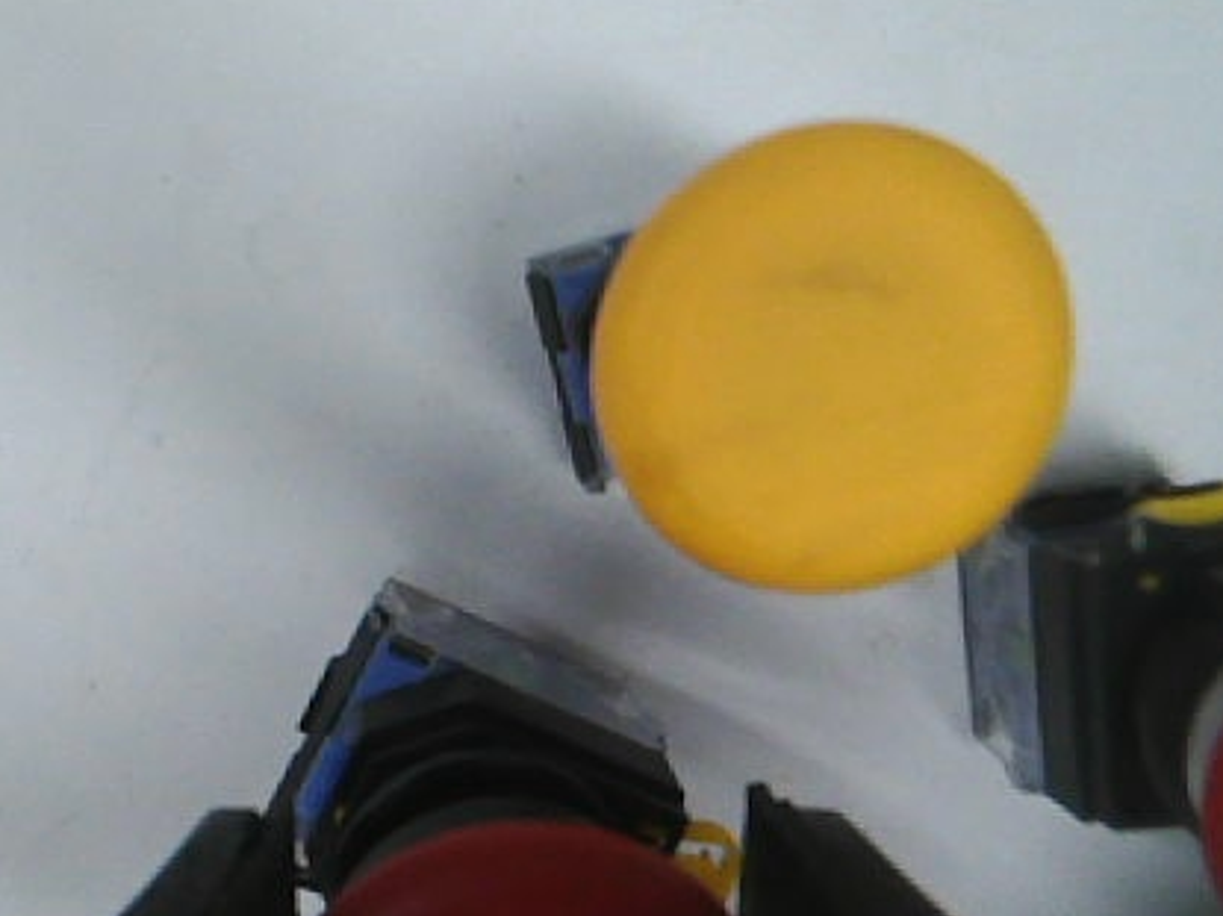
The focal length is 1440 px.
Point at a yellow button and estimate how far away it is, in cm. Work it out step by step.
Location: (835, 363)
Edges: (615, 466), (1050, 249)
Apparent size = √((1050 - 615)² + (466 - 249)²) = 486 px
Real size ≈ 3.7 cm
Depth = focal length × real size / apparent size = 1440 × 3.7 / 486 = 11.0 cm
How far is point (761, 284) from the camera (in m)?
0.11
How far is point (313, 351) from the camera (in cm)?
18.4
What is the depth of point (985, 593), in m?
0.18
